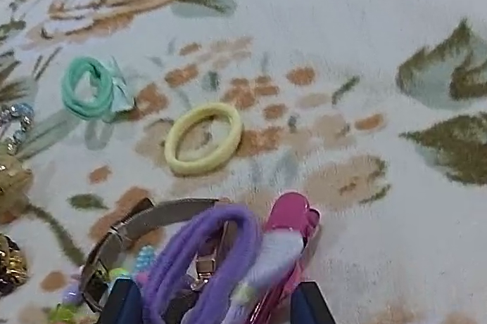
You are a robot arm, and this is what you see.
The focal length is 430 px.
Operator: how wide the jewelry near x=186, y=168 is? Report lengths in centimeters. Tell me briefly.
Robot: 3.8 cm
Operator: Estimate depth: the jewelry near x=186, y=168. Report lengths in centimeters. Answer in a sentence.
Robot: That's 18.8 cm.
